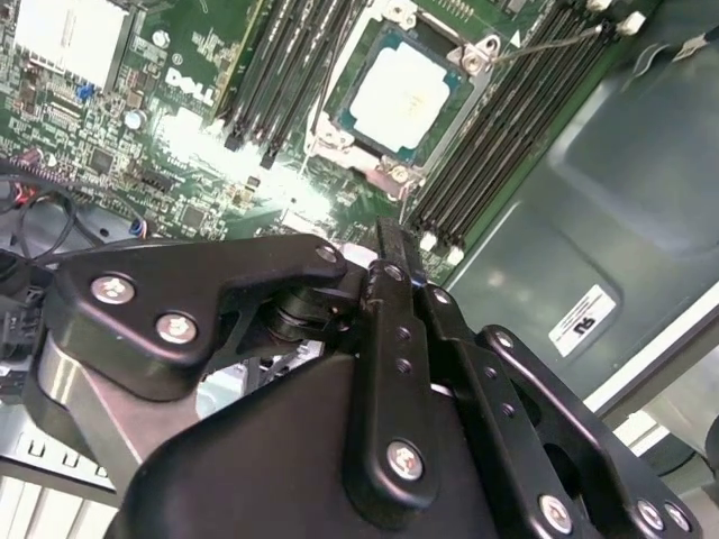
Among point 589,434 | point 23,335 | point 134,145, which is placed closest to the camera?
point 589,434

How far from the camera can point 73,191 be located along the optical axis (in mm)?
265

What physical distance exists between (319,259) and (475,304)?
6.71 inches

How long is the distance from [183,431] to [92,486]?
27.6 centimetres

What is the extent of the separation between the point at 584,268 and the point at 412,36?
14.4 cm

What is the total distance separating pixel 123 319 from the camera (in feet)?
0.214

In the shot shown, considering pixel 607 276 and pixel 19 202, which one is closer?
pixel 607 276

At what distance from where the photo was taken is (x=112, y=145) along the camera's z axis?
252 millimetres

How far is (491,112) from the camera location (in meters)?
0.246

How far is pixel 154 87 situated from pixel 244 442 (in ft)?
0.769

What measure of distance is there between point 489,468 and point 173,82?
0.243 m

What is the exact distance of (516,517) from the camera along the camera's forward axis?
0.064m

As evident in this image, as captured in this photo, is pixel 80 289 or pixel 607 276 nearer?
pixel 80 289

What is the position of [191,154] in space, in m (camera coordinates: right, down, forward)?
(-0.096, -0.065, 0.256)

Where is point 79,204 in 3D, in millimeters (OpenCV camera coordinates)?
(-179, -40, 283)

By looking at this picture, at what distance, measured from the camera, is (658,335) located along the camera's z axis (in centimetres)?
14.0

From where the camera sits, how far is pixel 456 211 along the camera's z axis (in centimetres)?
27.4

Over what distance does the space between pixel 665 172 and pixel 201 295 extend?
19.0cm

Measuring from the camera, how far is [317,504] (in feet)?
0.189

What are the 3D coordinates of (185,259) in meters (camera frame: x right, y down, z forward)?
(-0.033, -0.001, 0.085)

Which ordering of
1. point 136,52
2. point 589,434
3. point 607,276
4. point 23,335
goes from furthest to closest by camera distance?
point 136,52
point 23,335
point 607,276
point 589,434

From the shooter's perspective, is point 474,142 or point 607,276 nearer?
point 607,276

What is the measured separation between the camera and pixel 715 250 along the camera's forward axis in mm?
143
